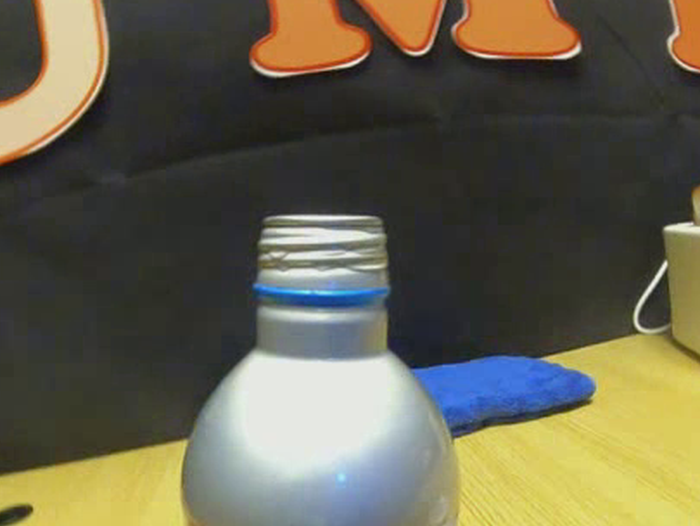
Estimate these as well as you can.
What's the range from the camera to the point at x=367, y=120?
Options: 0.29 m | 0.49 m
0.49 m
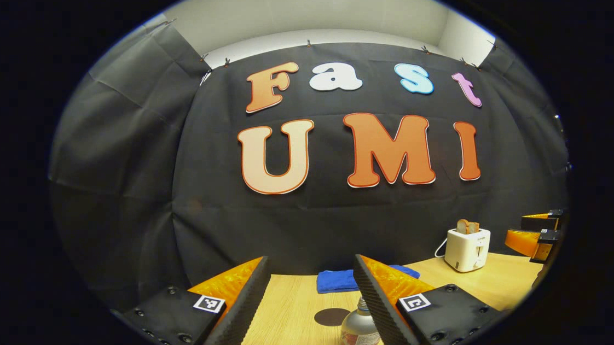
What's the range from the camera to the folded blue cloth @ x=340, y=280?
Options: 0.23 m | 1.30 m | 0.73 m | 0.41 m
0.41 m
